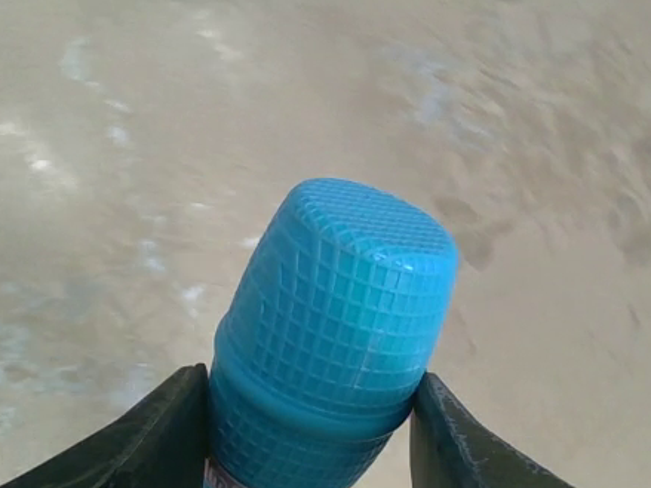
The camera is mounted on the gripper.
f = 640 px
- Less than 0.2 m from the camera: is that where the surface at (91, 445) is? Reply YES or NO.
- YES.
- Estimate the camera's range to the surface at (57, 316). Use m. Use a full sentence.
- Looking through the camera, the surface at (57, 316) is about 0.273 m away.
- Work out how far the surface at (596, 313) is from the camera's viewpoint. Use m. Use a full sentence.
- In this image, the depth of the surface at (596, 313) is roughly 0.376 m.
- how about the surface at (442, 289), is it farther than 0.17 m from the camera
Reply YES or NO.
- NO.
